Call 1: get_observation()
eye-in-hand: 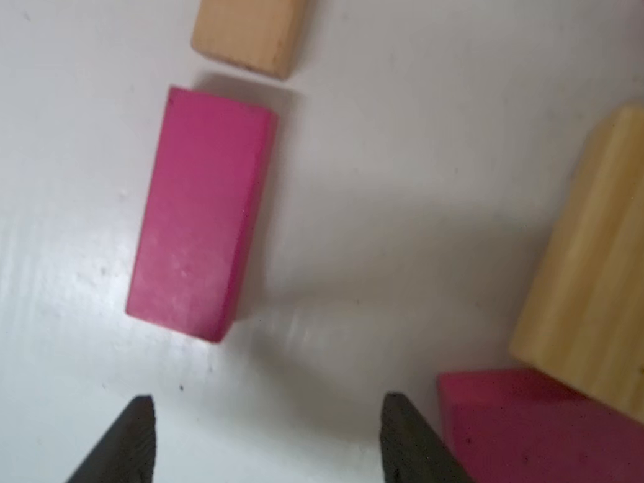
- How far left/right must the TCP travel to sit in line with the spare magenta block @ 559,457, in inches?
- 2.8 in to the right.
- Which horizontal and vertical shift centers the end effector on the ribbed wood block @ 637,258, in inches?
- 3.2 in to the right and 1.4 in up.
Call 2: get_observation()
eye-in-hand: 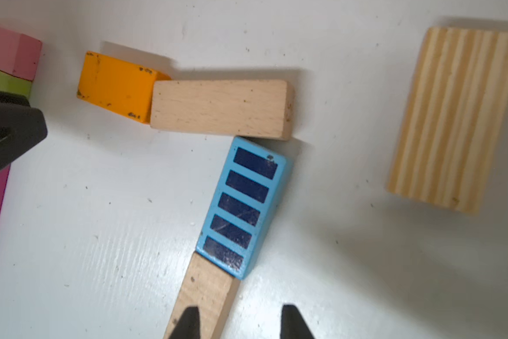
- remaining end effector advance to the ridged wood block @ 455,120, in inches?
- 1.7 in.
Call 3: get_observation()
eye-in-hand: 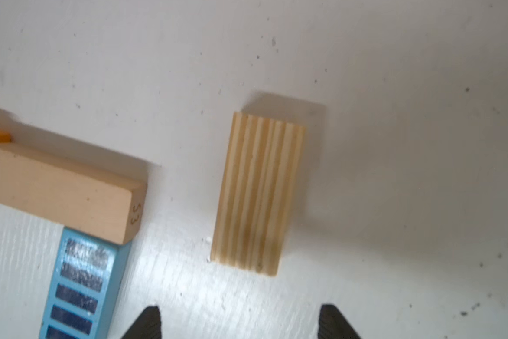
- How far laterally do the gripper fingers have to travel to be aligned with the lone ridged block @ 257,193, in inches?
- 0.4 in to the right.
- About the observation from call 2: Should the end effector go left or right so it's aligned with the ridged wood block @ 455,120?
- Right.
